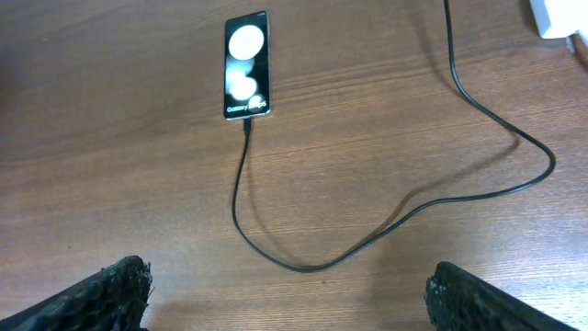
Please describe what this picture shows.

A flat black device with pale round spots is attached to a long black cable on a brown wooden surface, with part of a white object at the top right and dark gripper tips at the bottom.

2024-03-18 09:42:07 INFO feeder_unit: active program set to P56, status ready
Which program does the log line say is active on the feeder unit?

The active program is P56.

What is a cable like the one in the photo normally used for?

Carrying power or data

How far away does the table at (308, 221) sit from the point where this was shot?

36.9 cm

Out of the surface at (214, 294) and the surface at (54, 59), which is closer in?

the surface at (214, 294)

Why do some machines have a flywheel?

A flywheel stores rotational energy and helps keep the machine's speed steady.

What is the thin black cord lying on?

The cord is lying on a brown wooden surface.

